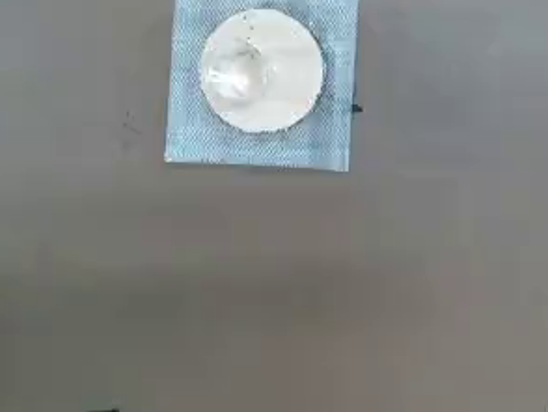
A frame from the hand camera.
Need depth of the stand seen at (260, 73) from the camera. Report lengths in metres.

0.488 m

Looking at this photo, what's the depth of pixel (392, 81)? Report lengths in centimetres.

60.1 cm

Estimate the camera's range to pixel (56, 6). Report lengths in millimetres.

640 mm

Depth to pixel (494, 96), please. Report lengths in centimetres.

58.8 cm

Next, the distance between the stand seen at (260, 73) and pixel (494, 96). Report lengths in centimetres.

21.9 cm

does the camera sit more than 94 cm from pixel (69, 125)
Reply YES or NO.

NO

